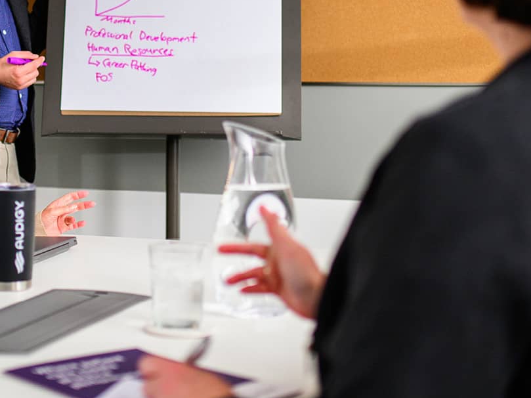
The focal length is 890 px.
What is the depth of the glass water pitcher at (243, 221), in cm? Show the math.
Edges: (261, 130), (246, 316)
Physical span ~ 24.2 cm
Span in pixels = sqrt((261 - 246)**2 + (316 - 130)**2) = 187 px
Depth = focal length * physical span / span in pixels = 890 * 24.2 / 187 = 115.2 cm
